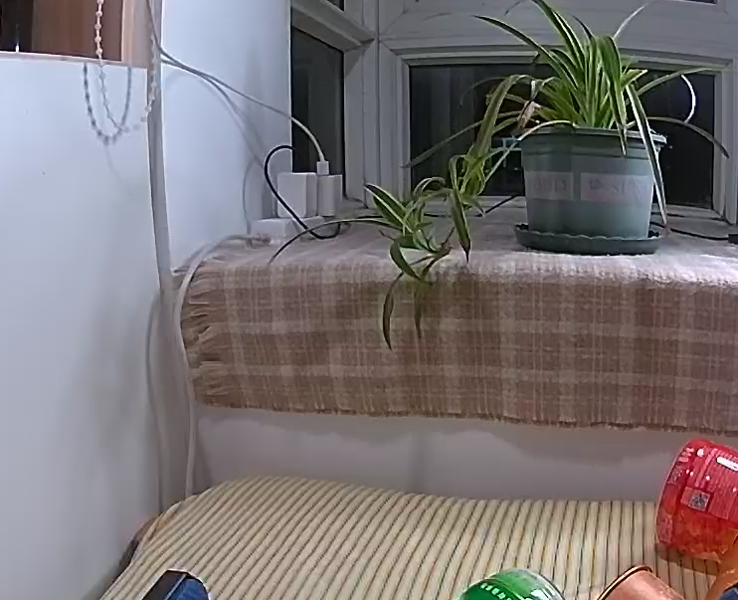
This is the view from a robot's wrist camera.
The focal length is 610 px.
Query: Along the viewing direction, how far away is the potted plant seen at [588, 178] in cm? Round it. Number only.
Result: 53
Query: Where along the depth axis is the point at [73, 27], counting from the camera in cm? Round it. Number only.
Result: 51
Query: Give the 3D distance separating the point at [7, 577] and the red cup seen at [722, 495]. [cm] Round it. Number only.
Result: 50
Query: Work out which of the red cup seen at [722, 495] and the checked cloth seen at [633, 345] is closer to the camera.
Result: red cup
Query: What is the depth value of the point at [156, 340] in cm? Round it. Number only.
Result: 55
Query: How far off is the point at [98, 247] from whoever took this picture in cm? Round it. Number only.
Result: 48
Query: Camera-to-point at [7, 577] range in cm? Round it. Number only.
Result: 35
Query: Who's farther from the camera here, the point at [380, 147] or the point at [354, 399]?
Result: point at [380, 147]
